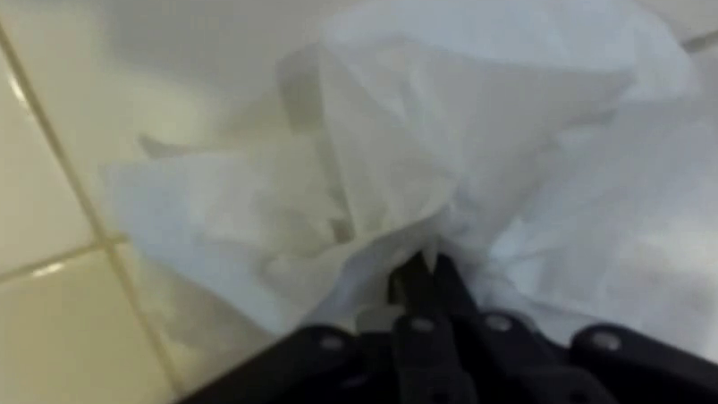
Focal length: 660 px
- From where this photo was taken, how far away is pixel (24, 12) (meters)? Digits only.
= 0.150
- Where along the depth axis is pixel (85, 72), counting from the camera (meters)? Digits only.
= 0.154
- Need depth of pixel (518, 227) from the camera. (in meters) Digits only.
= 0.163
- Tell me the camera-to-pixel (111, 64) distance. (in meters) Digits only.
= 0.154
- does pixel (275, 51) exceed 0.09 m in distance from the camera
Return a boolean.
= true
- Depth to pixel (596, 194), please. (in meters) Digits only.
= 0.164
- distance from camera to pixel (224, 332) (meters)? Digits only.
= 0.176
